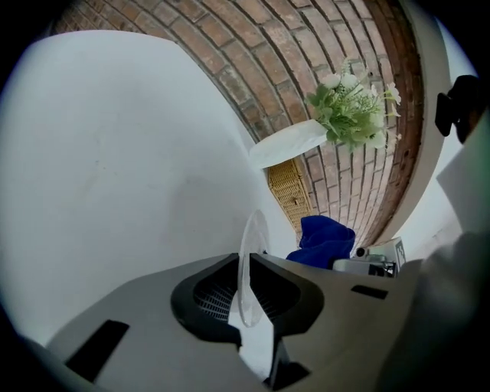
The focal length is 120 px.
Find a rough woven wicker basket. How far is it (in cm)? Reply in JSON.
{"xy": [286, 184], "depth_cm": 31.4}
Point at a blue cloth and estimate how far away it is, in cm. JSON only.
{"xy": [320, 240], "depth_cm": 12.6}
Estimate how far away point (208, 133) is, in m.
0.18
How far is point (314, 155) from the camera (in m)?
0.36
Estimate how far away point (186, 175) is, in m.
0.12
